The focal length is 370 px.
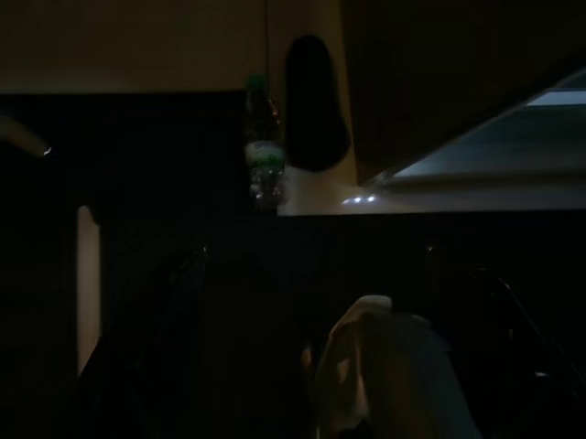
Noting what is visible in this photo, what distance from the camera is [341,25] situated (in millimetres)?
644

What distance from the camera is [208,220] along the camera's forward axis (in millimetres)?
587

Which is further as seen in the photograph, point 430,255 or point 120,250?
point 120,250

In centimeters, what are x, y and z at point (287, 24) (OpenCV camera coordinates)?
(-1.3, -33.3, 64.1)

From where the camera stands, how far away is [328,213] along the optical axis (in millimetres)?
608

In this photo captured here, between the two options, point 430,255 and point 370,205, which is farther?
point 370,205

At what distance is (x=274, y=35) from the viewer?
0.635 m

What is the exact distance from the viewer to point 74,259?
0.571 meters

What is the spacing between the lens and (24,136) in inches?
22.28

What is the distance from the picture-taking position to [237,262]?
0.584m

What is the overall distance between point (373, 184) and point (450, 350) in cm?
51.4

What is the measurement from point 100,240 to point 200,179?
0.604 feet

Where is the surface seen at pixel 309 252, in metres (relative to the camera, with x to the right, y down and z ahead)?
(0.023, 0.062, 0.598)

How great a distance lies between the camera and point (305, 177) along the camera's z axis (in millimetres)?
609

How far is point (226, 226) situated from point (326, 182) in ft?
0.585

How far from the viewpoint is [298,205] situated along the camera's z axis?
603 millimetres

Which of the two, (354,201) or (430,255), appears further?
(354,201)

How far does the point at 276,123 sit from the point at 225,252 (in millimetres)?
221

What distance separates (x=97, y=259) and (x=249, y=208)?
251 mm

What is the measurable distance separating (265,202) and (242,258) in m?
0.096

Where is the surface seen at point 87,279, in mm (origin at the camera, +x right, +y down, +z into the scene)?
(-324, 101, 571)
